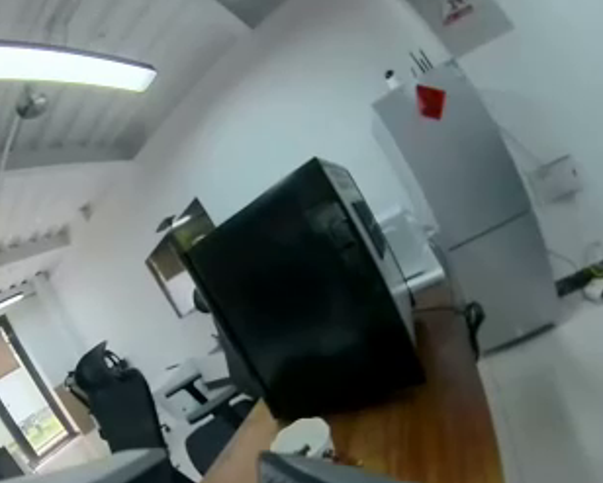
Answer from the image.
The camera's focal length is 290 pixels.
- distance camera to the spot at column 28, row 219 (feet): 8
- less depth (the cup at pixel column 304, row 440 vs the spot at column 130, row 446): cup at pixel column 304, row 440
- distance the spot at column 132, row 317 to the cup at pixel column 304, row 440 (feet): 11
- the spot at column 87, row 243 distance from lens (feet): 10
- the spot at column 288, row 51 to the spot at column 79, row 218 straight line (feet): 10
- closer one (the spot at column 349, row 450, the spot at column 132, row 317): spot at column 349, row 450
